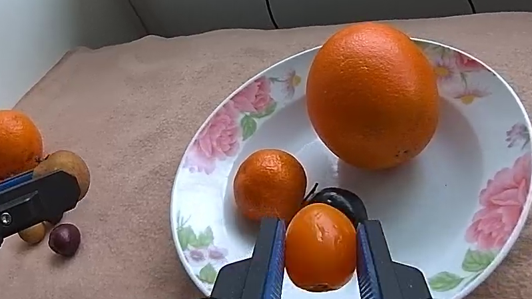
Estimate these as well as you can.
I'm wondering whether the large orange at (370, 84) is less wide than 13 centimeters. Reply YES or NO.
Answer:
YES
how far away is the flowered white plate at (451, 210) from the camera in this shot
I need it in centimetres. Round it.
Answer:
17
